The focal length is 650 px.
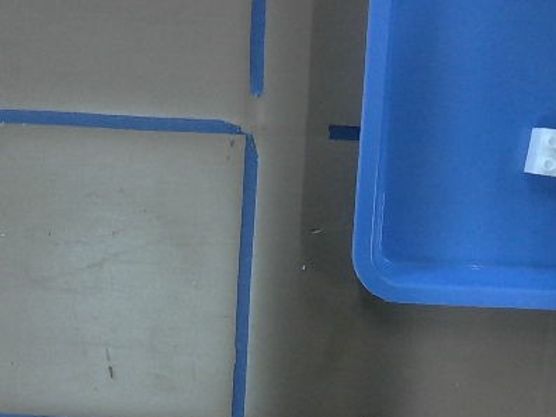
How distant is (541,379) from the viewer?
0.512 m

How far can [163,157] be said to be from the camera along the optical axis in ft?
1.590

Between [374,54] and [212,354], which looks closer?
[374,54]

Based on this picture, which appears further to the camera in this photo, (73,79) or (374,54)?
(73,79)

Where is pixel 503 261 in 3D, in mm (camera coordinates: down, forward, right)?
(41, 499, 170)

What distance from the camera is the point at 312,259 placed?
49.6 centimetres

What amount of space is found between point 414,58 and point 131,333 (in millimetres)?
296

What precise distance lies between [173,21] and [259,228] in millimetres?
162

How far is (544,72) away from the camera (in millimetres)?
483

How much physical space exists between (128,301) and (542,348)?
0.324m

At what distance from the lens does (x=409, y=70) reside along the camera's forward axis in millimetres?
480

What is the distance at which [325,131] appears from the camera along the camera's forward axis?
0.485 metres

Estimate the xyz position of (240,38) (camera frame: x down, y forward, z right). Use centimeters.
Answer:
(-12.2, 47.6, -2.7)

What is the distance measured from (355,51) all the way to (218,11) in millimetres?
103

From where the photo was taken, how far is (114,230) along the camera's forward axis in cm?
49.0

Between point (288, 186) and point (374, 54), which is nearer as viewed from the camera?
point (374, 54)

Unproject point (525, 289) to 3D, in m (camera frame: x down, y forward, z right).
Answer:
(0.059, 0.472, 0.177)

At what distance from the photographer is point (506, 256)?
19.60 inches

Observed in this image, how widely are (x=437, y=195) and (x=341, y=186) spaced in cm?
7.1

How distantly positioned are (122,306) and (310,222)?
159 millimetres

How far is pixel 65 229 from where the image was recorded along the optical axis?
0.489 m
